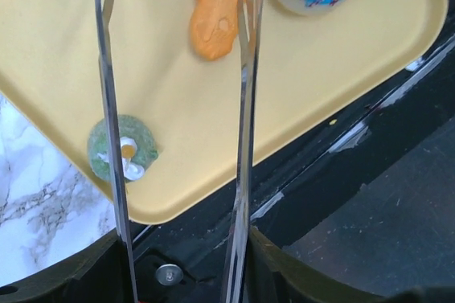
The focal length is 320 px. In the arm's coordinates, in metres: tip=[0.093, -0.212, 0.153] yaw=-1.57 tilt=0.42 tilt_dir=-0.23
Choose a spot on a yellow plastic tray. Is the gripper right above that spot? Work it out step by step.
Yellow plastic tray: pixel (32, 43)
Where the gripper would land: (176, 140)
Offset right in the picture ≈ -0.103 m
Offset up in the picture ≈ 0.079 m
Picture right, in the arm's axes = (cos(yaw), sin(yaw)) = (cos(-1.57), sin(-1.57)) = (0.001, -1.000)
Picture up, in the arm's axes = (-sin(yaw), cos(yaw)) = (1.000, 0.001)
Move = offset right · picture right + offset up · picture up = -0.103 · (0.001, -1.000) + 0.079 · (1.000, 0.001) = (0.079, 0.103) m
New position = tip + move = (0.093, -0.212) + (0.079, 0.103) = (0.172, -0.109) m
Distance to move = √(0.079² + 0.103²) = 0.130 m
Lined up (within 0.02 m)? 0.130 ≥ 0.02, so no
